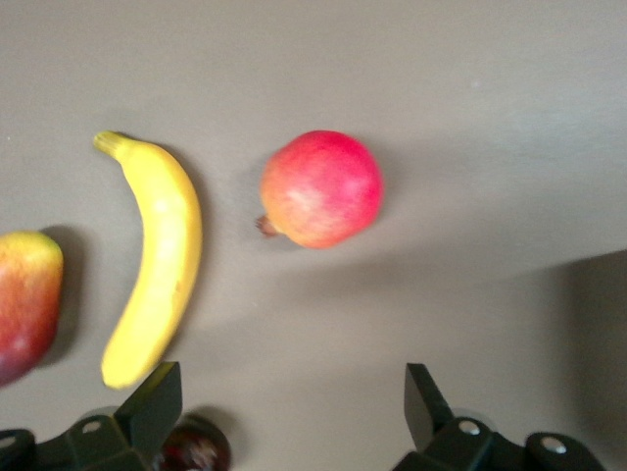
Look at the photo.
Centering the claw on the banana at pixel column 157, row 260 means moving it 3.9 inches to the left and 1.6 inches up.
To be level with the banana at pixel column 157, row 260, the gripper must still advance 3.9 inches.
